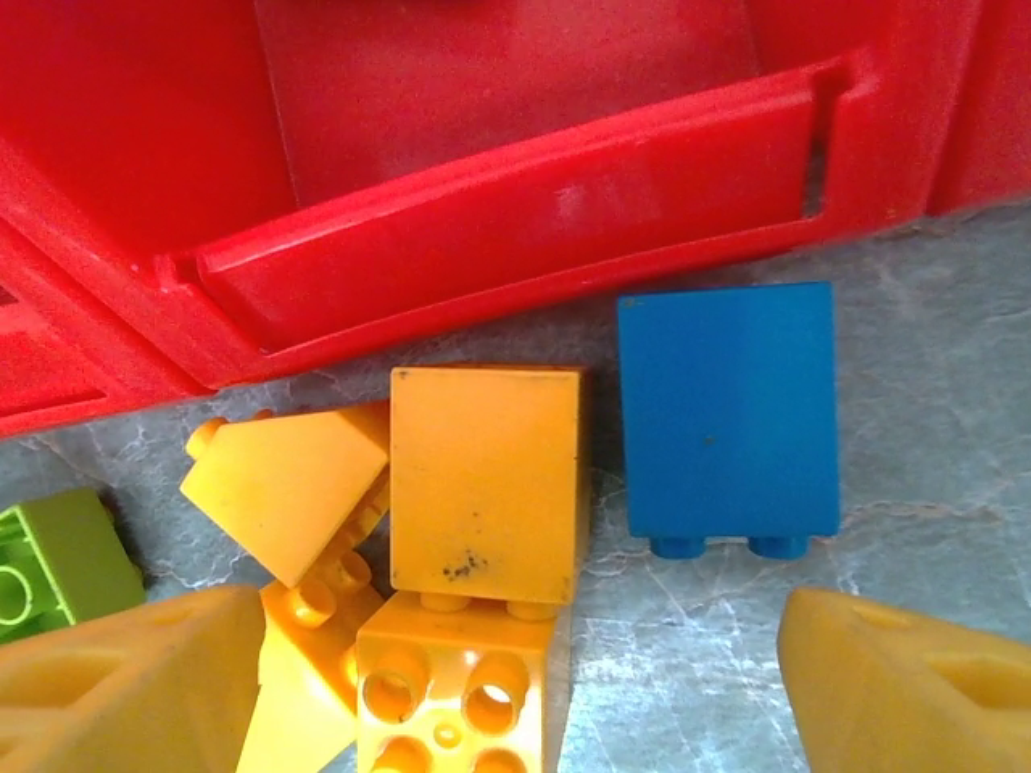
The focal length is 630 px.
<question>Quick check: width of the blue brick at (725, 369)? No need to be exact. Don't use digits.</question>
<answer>thirty-one millimetres</answer>
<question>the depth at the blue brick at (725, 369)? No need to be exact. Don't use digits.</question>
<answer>ninety-five millimetres</answer>
